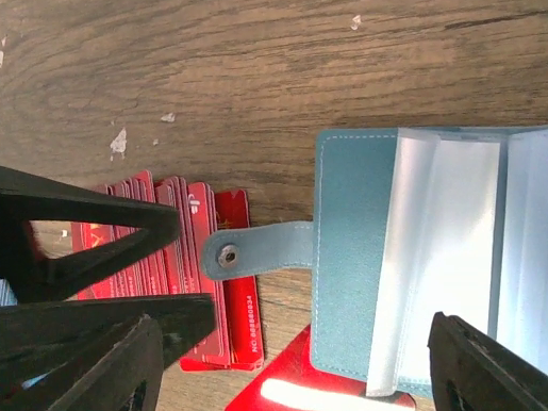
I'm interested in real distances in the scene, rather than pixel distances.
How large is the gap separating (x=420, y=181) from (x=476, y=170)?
0.066ft

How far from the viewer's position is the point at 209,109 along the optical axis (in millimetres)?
223

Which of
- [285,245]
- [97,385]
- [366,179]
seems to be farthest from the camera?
[285,245]

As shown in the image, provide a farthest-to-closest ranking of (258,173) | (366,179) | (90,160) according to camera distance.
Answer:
(90,160), (258,173), (366,179)

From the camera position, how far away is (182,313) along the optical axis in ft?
0.440

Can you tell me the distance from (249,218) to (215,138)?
0.155ft

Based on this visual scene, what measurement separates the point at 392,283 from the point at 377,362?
29 mm

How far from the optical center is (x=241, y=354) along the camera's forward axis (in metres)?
0.207

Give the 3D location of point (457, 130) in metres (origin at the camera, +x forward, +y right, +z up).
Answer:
(0.146, 0.066, 0.027)

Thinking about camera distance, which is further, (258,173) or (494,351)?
(258,173)

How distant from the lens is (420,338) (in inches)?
5.93

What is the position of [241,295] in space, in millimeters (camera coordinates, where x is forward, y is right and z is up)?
(207, -16, -44)

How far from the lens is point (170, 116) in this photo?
0.237 meters

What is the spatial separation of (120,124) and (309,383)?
0.185 metres

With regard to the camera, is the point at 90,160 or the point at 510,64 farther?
the point at 90,160

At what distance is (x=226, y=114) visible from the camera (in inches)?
8.54

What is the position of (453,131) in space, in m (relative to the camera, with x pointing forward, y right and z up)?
(0.144, 0.064, 0.026)

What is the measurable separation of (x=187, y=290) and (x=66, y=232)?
121mm

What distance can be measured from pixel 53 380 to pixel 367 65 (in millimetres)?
161

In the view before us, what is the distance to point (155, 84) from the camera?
24.3 cm

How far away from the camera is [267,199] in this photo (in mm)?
203

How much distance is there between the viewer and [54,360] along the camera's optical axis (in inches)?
4.24
